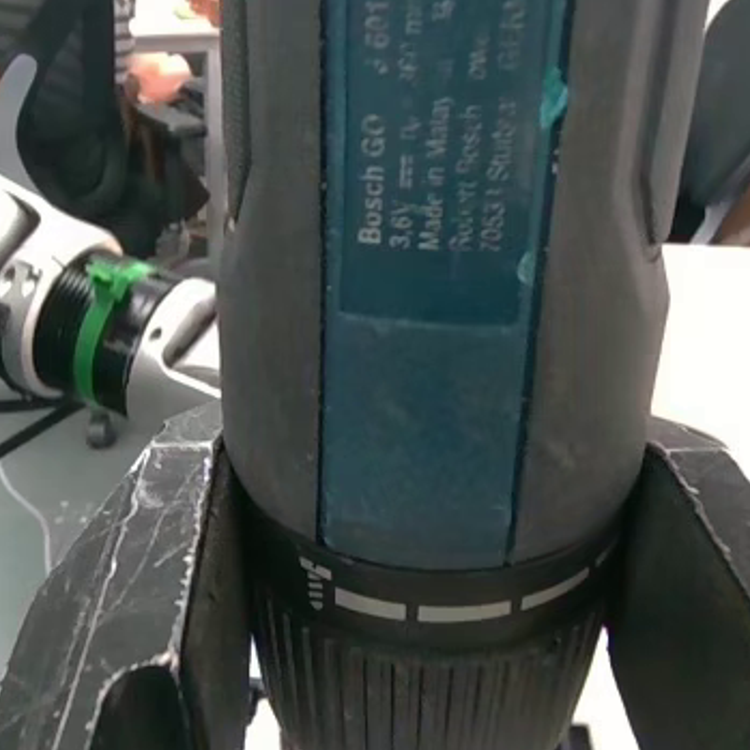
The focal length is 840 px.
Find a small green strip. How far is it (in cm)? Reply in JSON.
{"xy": [110, 278], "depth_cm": 28.2}
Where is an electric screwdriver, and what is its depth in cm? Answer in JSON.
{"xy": [463, 3], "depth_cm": 5.6}
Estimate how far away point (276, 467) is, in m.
0.07
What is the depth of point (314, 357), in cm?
6.4
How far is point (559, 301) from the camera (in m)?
0.06
